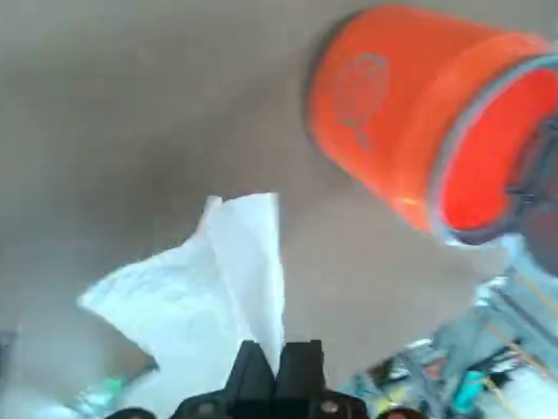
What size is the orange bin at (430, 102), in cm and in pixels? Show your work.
Actual span ≈ 21.7 cm
Edges: (323, 51), (522, 155)
Span in pixels = √((522 − 323)² + (155 − 51)²) = 225 px
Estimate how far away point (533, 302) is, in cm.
274.3
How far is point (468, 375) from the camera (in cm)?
284.0
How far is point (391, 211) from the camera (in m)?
0.587
